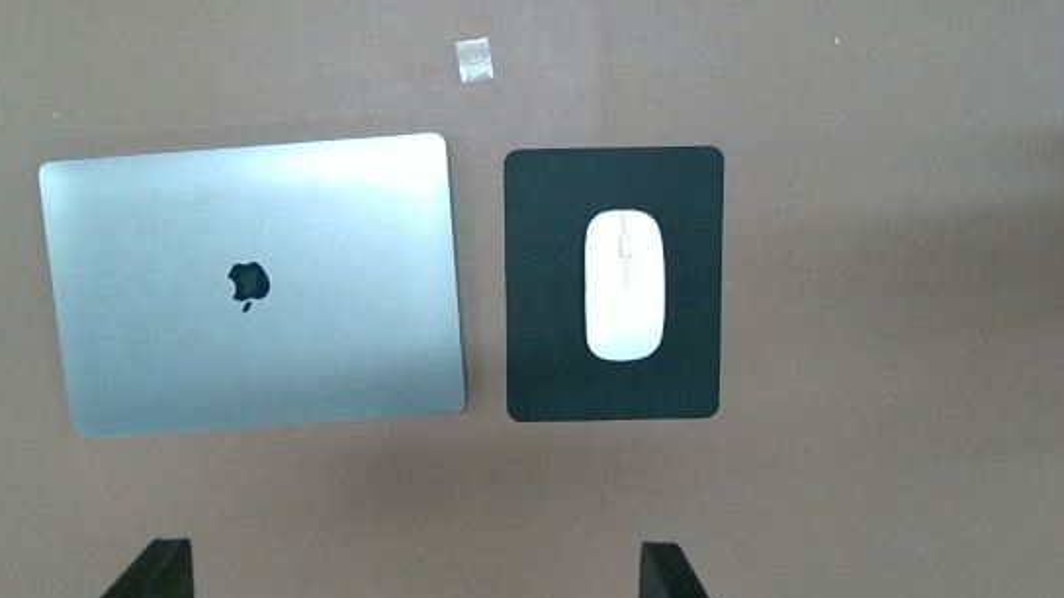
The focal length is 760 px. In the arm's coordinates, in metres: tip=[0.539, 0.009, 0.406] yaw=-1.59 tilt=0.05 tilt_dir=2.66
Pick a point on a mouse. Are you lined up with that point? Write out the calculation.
Mouse: pixel (628, 284)
Going straight down, the gripper lands at: (465, 283)
Offset right in the picture ≈ 0.123 m
Offset up in the picture ≈ -0.003 m
Picture right, in the arm's axes = (cos(yaw), sin(yaw)) = (cos(-1.59), sin(-1.59)) = (-0.019, -1.000)
Picture up, in the arm's axes = (-sin(yaw), cos(yaw)) = (1.000, -0.019)
Move = offset right * picture right + offset up * picture up = 0.123 * (-0.019, -1.000) + (-0.003) * (1.000, -0.019) = (-0.005, -0.123) m
New position = tip + move = (0.539, 0.009) + (-0.005, -0.123) = (0.534, -0.114) m
Distance to move = sqrt((-0.005)^2 + (-0.123)^2) = 0.123 m
Lined up (within 0.02 m)? 0.123 >= 0.02, so no
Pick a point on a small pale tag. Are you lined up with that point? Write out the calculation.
Small pale tag: pixel (470, 63)
Going straight down, the gripper lands at: (465, 283)
Offset right in the picture ≈ 0.008 m
Offset up in the picture ≈ 0.162 m
Picture right, in the arm's axes = (cos(yaw), sin(yaw)) = (cos(-1.59), sin(-1.59)) = (-0.019, -1.000)
Picture up, in the arm's axes = (-sin(yaw), cos(yaw)) = (1.000, -0.019)
Move = offset right * picture right + offset up * picture up = 0.008 * (-0.019, -1.000) + 0.162 * (1.000, -0.019) = (0.162, -0.011) m
New position = tip + move = (0.539, 0.009) + (0.162, -0.011) = (0.701, -0.002) m
Distance to move = sqrt(0.162^2 + (-0.011)^2) = 0.162 m
Lined up (within 0.02 m)? 0.162 >= 0.02, so no
